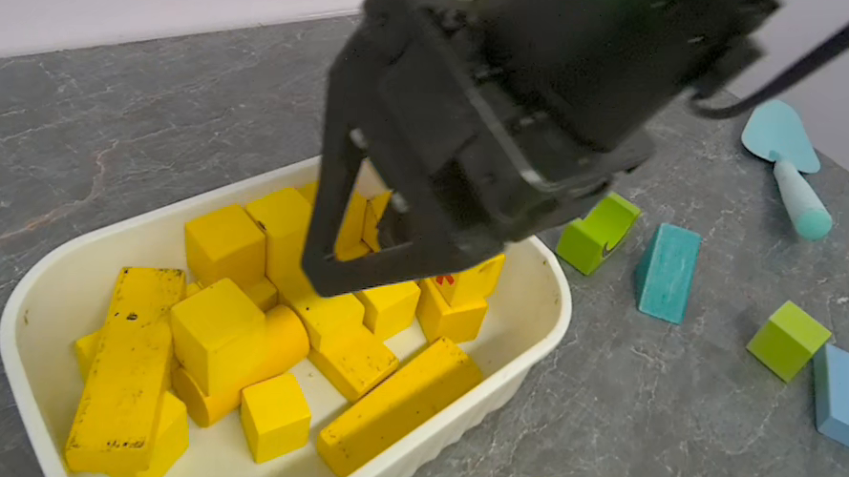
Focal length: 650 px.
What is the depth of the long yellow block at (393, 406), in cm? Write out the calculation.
Actual size ≈ 8.8 cm
Opposite edges: (323, 457), (465, 355)
Size in the image = √((465 - 323)² + (457 - 355)²) = 175 px
Distance = focal length · actual size / size in the image = 650 · 8.8 / 175 = 32.7 cm
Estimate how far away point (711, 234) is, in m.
0.503
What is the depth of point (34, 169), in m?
0.416
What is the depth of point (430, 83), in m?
0.151
